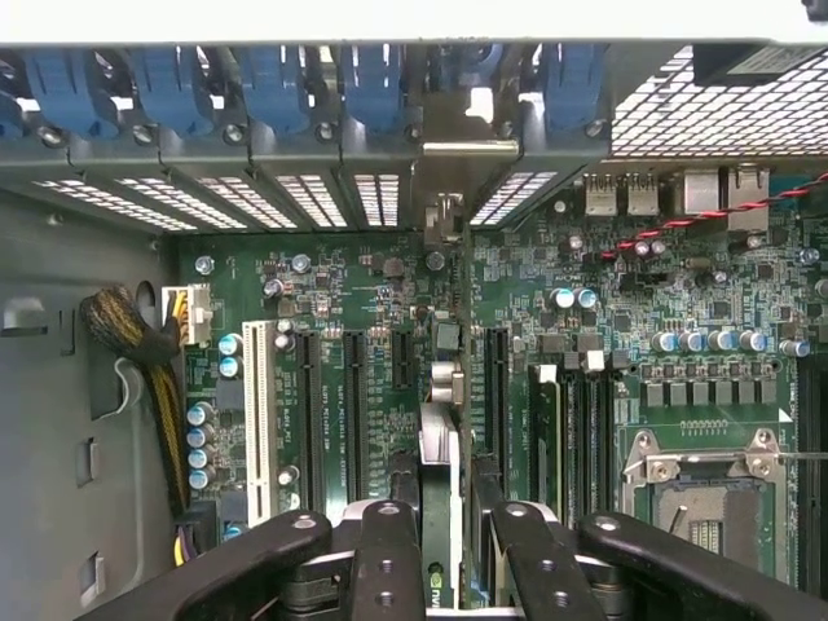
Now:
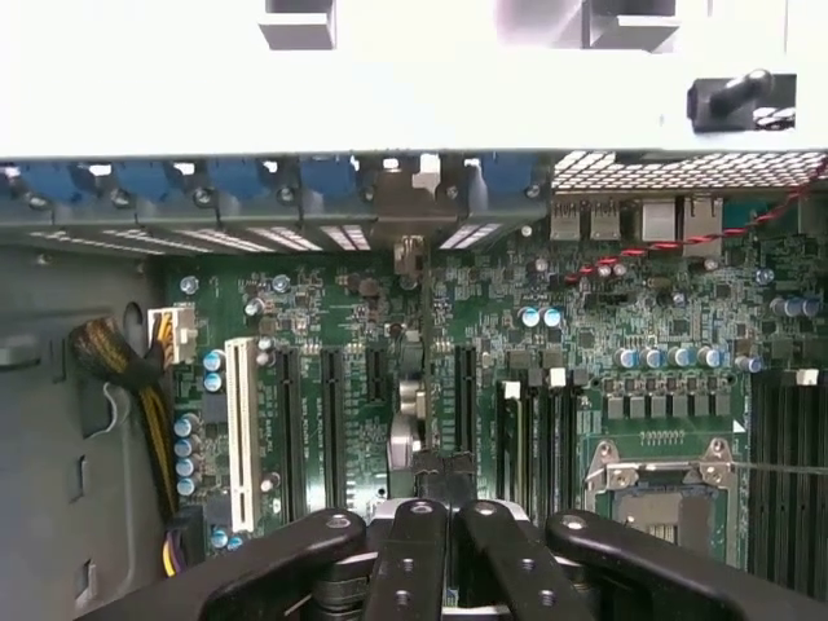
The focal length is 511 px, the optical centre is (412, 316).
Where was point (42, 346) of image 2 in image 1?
[50, 314]
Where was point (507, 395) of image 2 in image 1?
[543, 379]
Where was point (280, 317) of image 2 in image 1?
[299, 299]
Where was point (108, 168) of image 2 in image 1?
[131, 101]
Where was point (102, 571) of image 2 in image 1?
[110, 565]
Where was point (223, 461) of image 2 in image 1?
[238, 452]
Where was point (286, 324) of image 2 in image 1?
[306, 306]
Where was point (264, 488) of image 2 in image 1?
[282, 481]
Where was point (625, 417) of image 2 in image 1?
[665, 405]
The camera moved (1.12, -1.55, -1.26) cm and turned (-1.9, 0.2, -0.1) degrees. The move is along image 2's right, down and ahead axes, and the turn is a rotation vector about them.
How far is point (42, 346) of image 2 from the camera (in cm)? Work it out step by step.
Same point in image 1: (50, 314)
Lens distortion: small
Corrected for the turn = (50, 314) rotated by (1.9, -0.2, 0.1) degrees = (47, 296)
Disparity in y = 296 - 346 = -50 px
Pixels from centre = 296 - 316 = -20 px
Depth = (focal length * move down - pixels from centre * move ahead) / disparity = (511 * (-1.55) - (-20) * (-1.26)) / (-50) = (-792.05 - 25.2) / (-50) = -817.25 / (-50) = 16.3 cm
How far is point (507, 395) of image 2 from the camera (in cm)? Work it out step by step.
Same point in image 1: (543, 379)
Lens distortion: small
Corrected for the turn = (543, 379) rotated by (1.9, -0.2, 0.1) degrees = (541, 362)
Disparity in x = 541 - 507 = 34 px
Pixels from centre = 541 - 412 = 129 px
Depth = (focal length * move right - pixels from centre * move ahead) / disparity = (511 * 1.12 - 129 * (-1.26)) / 34 = (572.32 - (-162.54)) / 34 = 734.86 / 34 = 21.6 cm
